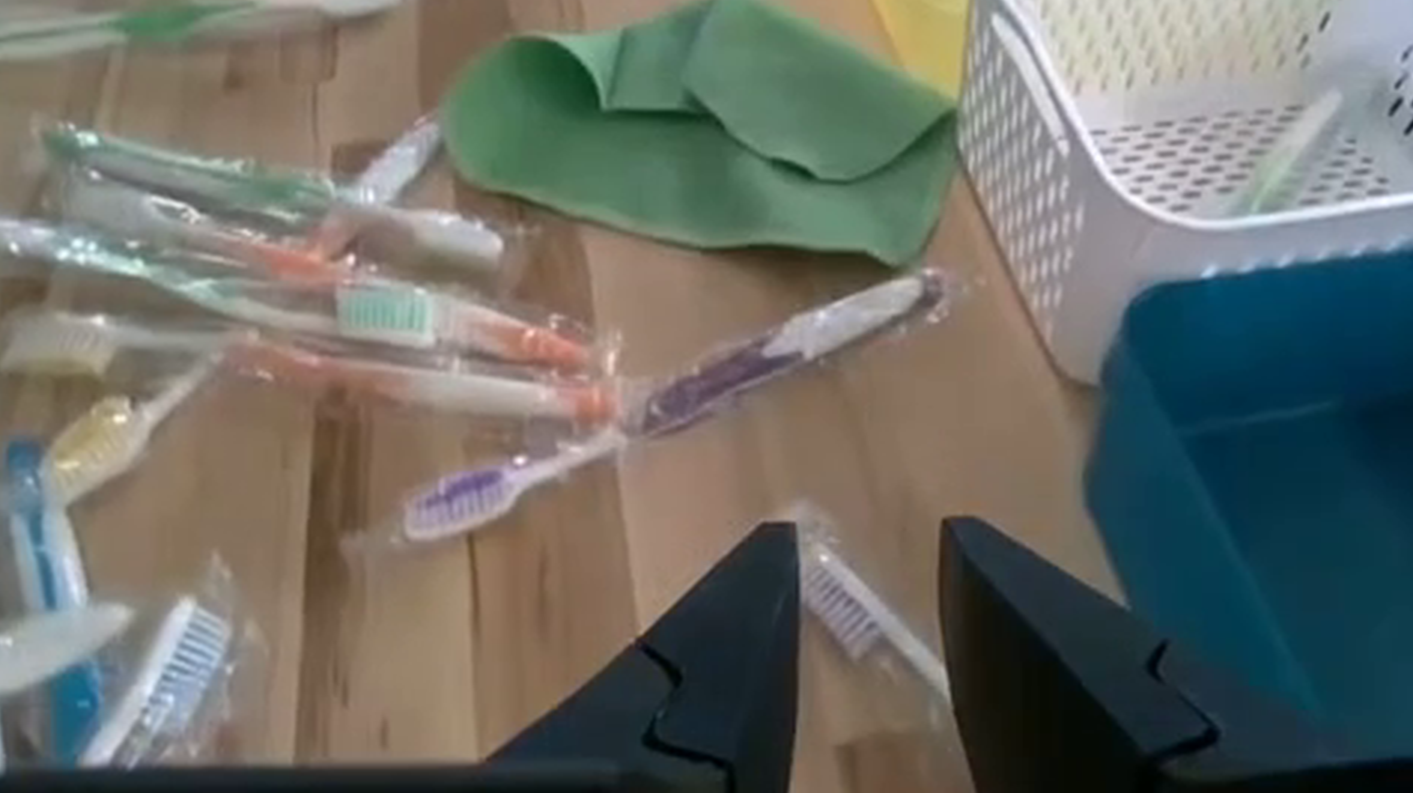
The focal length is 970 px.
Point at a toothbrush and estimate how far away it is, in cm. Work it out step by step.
Pixel: (186, 660)
Edge pixels: (132, 678), (195, 716)
Span in the image = sqrt((195 - 132)**2 + (716 - 678)**2) = 74 px
True span ~ 1.7 cm
Distance = focal length * true span / span in the image = 970 * 1.7 / 74 = 22.3 cm
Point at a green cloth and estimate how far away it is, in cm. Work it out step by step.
Pixel: (702, 129)
Edge pixels: (478, 58), (949, 176)
Span in the image = sqrt((949 - 478)**2 + (176 - 58)**2) = 486 px
True span ~ 17.4 cm
Distance = focal length * true span / span in the image = 970 * 17.4 / 486 = 34.7 cm
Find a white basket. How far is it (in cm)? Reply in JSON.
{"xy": [1184, 1], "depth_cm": 35.0}
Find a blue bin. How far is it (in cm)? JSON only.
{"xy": [1331, 392], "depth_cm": 29.9}
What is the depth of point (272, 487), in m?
0.274
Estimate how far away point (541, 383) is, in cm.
29.2
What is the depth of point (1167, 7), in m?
0.351
